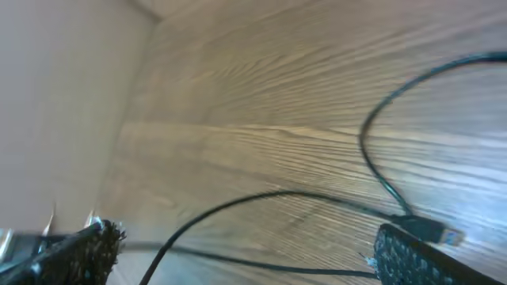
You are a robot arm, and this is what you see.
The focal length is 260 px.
[request] With 6.6 inches more along my pointing direction, would I still be short of the silvery USB plug near (445, 234)?
[reply] no
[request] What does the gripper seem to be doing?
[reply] Handling or reaching for a black cable
[request] is the silvery USB plug near (445, 234) left of the jaws
[reply] no
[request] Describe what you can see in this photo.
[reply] Thin black cables curve across a brown surface with a wood grain, and a small black connector with a metal tip lies at the lower right. Dark gripper fingers show at the bottom left and bottom right edges. A pale, blurry area fills the upper left.
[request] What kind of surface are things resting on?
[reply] A brown wood-grain surface
